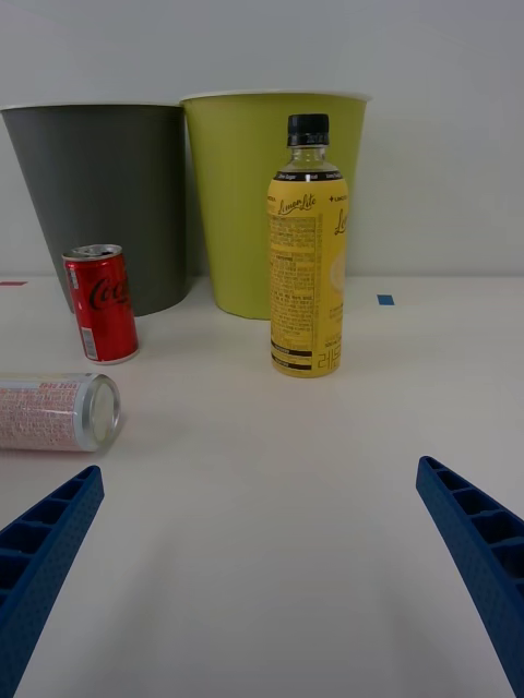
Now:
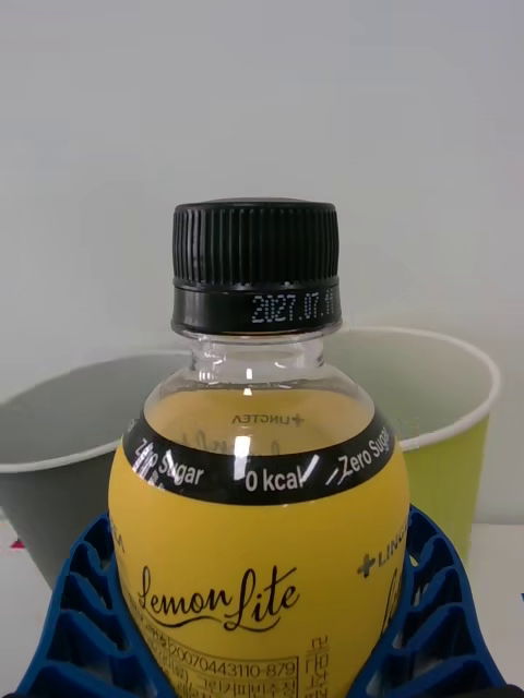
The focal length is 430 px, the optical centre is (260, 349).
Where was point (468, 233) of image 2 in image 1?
[370, 31]
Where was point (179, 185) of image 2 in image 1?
out of view
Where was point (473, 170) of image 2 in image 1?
out of view
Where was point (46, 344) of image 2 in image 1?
[42, 88]
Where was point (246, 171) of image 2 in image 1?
out of view
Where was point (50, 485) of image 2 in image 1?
[72, 118]
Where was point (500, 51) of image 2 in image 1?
out of view
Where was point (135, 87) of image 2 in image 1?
out of view
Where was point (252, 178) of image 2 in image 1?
out of view
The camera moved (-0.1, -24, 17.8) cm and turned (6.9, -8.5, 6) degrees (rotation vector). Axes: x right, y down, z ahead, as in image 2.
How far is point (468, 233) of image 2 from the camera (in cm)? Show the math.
In image 1: (370, 31)
Lens distortion: too large to triangulate
Depth by eye ≈ 35.4 cm
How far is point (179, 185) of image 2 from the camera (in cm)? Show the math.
In image 1: out of view, so can't triangulate
Depth by eye ≈ 37.7 cm
